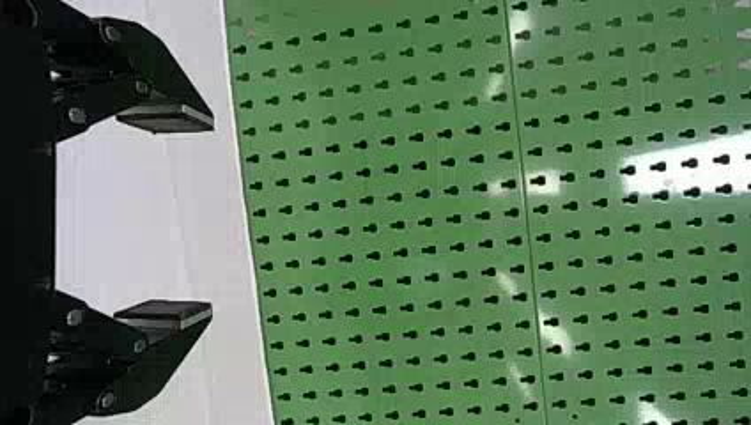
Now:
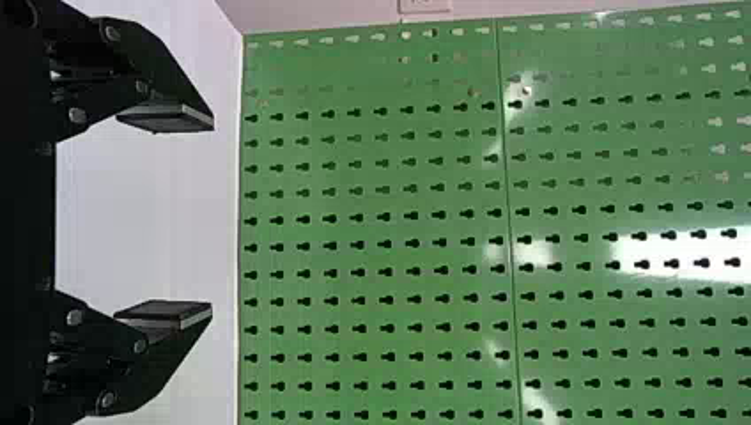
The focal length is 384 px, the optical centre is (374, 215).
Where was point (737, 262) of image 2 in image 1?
out of view
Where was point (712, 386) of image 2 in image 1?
[730, 310]
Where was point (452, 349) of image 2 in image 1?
[470, 296]
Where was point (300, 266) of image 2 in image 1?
[311, 227]
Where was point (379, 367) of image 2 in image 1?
[400, 319]
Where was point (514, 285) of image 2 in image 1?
[529, 228]
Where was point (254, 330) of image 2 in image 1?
[272, 292]
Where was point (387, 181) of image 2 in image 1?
[391, 132]
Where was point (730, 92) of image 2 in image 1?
out of view
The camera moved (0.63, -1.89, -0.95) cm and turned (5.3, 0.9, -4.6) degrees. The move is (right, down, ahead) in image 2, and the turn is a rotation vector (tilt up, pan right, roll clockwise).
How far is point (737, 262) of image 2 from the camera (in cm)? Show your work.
Same point in image 1: out of view, so can't triangulate
Estimated depth ≈ 65.3 cm
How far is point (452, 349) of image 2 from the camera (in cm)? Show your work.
Same point in image 1: (470, 296)
Lens distortion: small
With the camera's turn undone = (470, 296) rotated by (-5.3, -0.9, 4.6) degrees = (458, 341)
Parallax in y = 341 - 349 = -8 px, too small to triangulate
Estimated depth ≈ 66.5 cm
